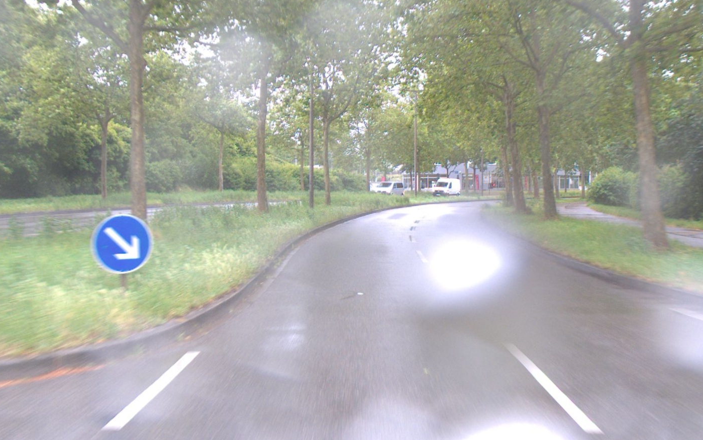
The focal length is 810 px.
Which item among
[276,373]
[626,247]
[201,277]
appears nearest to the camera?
[276,373]

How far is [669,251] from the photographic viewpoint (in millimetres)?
16558

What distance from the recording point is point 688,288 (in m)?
12.1

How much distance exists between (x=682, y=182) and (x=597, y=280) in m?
31.9

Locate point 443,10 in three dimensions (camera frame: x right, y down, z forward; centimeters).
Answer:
(306, -660, 2654)

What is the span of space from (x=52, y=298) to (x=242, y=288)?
10.8ft

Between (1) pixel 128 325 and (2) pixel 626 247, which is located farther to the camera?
(2) pixel 626 247

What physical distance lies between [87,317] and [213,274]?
2857 mm

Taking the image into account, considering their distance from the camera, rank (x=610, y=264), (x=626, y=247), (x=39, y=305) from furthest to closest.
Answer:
(x=626, y=247), (x=610, y=264), (x=39, y=305)

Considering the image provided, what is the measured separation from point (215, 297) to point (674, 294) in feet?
23.1

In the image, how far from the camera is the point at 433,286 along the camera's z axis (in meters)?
12.6

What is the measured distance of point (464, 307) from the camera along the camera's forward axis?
10.7 meters

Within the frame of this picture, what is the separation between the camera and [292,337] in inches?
338

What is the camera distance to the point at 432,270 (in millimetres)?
15064

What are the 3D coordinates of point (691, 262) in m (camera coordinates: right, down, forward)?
(5.88, 0.71, 13.82)

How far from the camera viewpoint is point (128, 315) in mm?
8415

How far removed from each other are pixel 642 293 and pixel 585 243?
492 cm

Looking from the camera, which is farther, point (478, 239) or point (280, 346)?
point (478, 239)

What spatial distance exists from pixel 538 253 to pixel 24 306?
1448 centimetres

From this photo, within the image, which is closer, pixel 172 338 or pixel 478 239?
pixel 172 338

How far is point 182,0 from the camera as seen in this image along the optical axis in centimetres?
1741

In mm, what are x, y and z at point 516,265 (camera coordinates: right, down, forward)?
(3388, 895, 16541)

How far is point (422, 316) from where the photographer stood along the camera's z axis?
9.80 m
